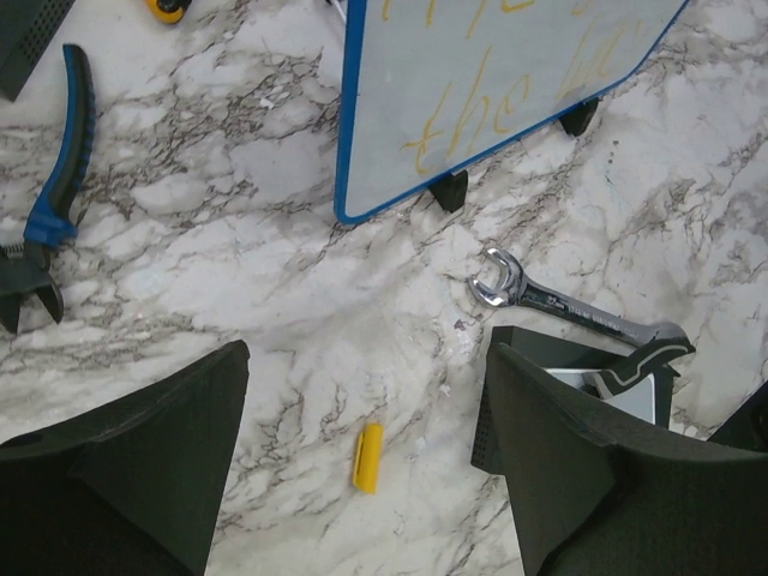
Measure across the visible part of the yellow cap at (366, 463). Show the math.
Actual size ≈ 4.0 cm
Edges: (363, 490), (372, 423)
Size in pixels = √((372 − 363)² + (490 − 423)²) = 68 px
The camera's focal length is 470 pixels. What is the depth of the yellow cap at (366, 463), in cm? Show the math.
Depth = focal length × actual size / size in pixels = 470 × 4.0 / 68 = 27.6 cm
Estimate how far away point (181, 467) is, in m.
0.100
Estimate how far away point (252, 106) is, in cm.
29.5
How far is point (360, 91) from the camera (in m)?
0.197
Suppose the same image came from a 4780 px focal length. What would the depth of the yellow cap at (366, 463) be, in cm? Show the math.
Depth = focal length × actual size / size in pixels = 4780 × 4.0 / 68 = 281.2 cm
